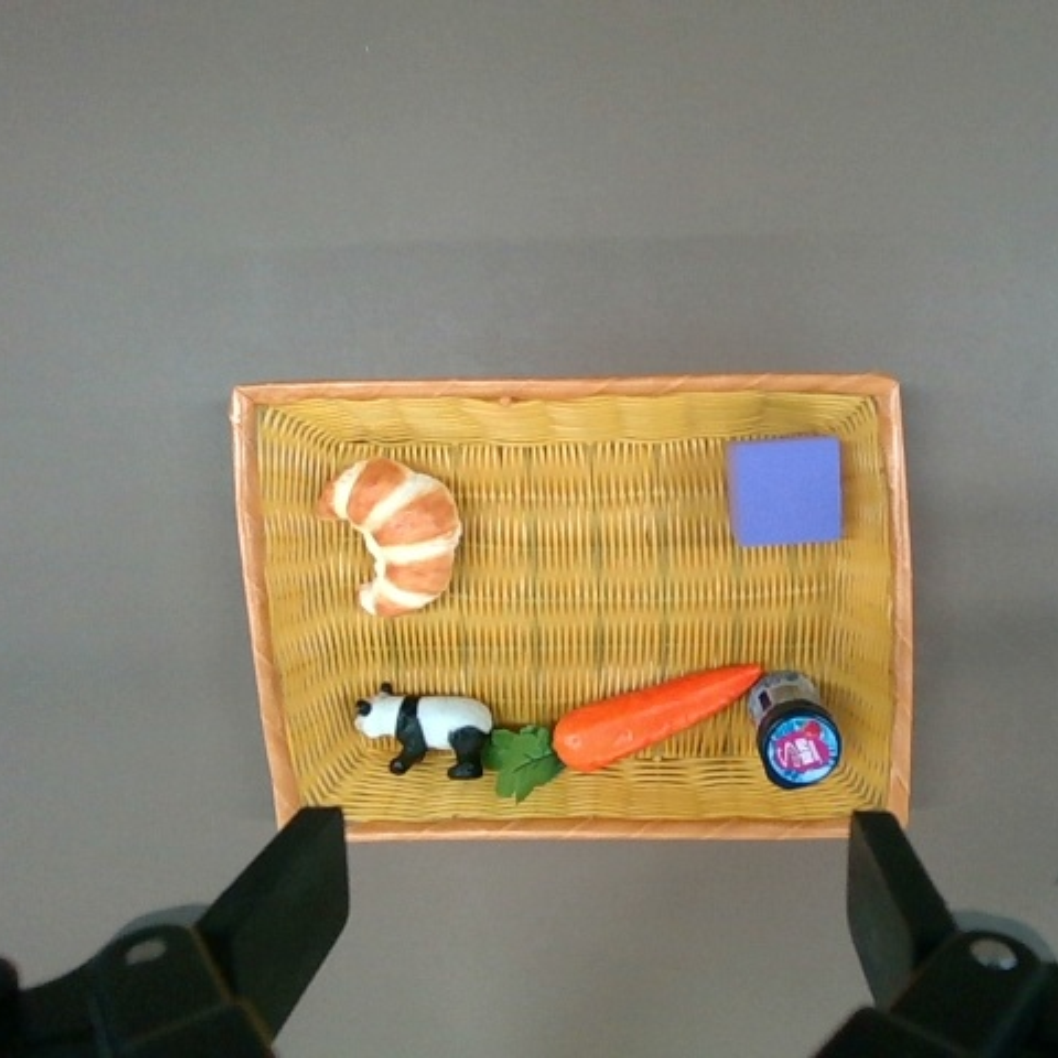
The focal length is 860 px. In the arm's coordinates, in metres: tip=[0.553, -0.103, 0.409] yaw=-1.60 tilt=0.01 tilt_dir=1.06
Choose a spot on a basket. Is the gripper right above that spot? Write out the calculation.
Basket: at (602, 578)
Spot straight below the gripper: (639, 579)
Error right in the picture ~ -0.025 m
Error up in the picture ~ 0.000 m
Picture right, in the arm's axes = (cos(yaw), sin(yaw)) = (cos(-1.60), sin(-1.60)) = (-0.029, -1.000)
Picture up, in the arm's axes = (-sin(yaw), cos(yaw)) = (1.000, -0.029)
Move = error right * picture right + error up * picture up = -0.025 * (-0.029, -1.000) + 0.000 * (1.000, -0.029) = (0.001, 0.025) m
Goal = tip + move = (0.553, -0.103) + (0.001, 0.025) = (0.554, -0.078) m
Length of the move = sqrt(0.001**2 + 0.025**2) = 0.025 m
Lined up (within 0.02 m)? 0.025 >= 0.02, so no
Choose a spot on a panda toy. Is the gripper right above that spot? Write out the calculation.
Panda toy: at (430, 721)
Spot straight below the gripper: (639, 579)
Error right in the picture ~ -0.137 m
Error up in the picture ~ -0.087 m
Picture right, in the arm's axes = (cos(yaw), sin(yaw)) = (cos(-1.60), sin(-1.60)) = (-0.029, -1.000)
Picture up, in the arm's axes = (-sin(yaw), cos(yaw)) = (1.000, -0.029)
Move = error right * picture right + error up * picture up = -0.137 * (-0.029, -1.000) + (-0.087) * (1.000, -0.029) = (-0.083, 0.140) m
Goal = tip + move = (0.553, -0.103) + (-0.083, 0.140) = (0.470, 0.037) m
Length of the move = sqrt((-0.083)**2 + 0.140**2) = 0.163 m
Lined up (within 0.02 m)? 0.163 >= 0.02, so no
